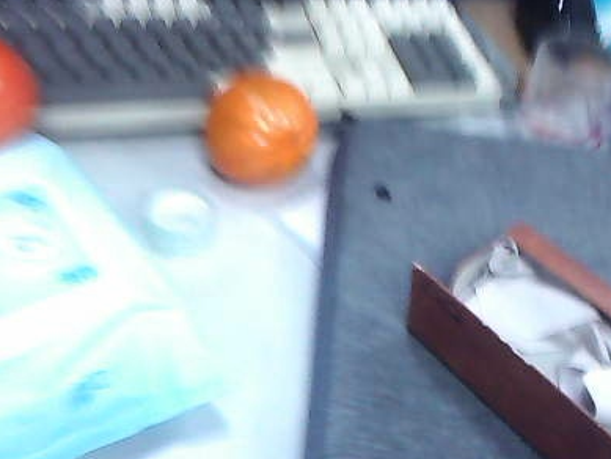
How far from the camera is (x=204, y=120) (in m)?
0.499

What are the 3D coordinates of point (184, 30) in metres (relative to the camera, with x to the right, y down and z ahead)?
(-0.092, -0.153, 0.563)

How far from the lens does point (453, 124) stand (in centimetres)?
58.3

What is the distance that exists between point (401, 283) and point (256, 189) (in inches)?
5.52

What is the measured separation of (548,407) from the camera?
31.4 centimetres

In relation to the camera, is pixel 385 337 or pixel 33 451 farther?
pixel 385 337

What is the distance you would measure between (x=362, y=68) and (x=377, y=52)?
0.094 feet

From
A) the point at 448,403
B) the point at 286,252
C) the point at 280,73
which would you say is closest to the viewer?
the point at 448,403

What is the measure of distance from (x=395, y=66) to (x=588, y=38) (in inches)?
6.40

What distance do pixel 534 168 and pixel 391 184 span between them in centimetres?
11.1

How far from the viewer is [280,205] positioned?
1.633 feet

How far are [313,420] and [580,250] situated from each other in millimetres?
209

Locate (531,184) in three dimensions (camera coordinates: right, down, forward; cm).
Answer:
(15.9, -3.2, 48.8)

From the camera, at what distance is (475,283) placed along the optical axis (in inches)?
16.07

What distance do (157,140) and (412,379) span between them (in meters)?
0.267

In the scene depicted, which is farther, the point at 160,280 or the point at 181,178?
the point at 181,178

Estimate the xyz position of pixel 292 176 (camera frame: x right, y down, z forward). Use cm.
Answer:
(-0.9, -3.8, 52.0)

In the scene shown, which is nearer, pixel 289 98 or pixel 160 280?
pixel 160 280

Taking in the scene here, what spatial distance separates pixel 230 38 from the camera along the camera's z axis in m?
0.568

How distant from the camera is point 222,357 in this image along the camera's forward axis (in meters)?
0.398

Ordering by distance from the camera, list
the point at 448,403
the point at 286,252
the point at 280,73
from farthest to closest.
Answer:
the point at 280,73
the point at 286,252
the point at 448,403

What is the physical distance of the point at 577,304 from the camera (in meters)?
0.377

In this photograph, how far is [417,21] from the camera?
2.079ft
